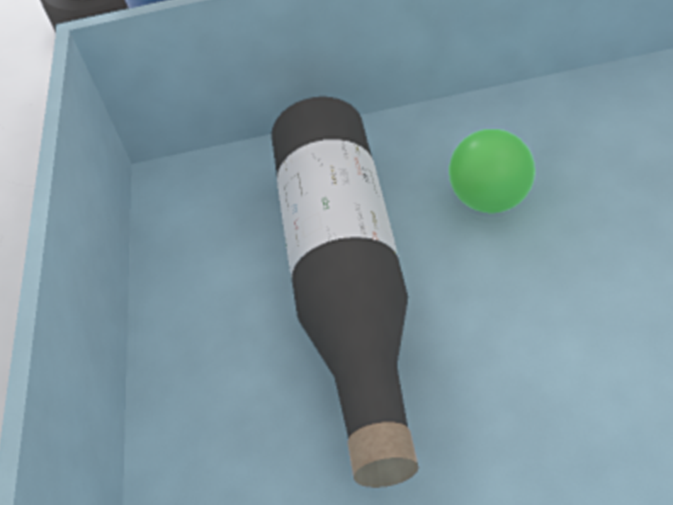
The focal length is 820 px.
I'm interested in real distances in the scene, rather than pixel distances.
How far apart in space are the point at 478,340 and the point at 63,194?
9.16 inches

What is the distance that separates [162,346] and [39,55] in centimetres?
33.7

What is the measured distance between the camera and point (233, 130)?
22.30 inches

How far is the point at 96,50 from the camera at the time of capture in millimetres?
499

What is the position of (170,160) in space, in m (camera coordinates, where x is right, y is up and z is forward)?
(-0.117, 0.065, 0.573)

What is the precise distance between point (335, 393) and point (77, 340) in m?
0.14

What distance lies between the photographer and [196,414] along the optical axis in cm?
44.6

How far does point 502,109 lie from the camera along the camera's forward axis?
1.828ft

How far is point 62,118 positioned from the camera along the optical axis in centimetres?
44.0

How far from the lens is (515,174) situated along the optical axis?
0.47 metres

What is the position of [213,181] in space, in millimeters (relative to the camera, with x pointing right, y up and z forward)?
(-84, 48, 554)

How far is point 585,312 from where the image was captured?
17.81 inches

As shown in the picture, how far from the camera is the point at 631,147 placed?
520 millimetres

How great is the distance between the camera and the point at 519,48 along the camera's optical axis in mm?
550

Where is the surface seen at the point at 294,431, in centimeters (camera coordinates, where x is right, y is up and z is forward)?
(-2.2, -9.2, 43.2)
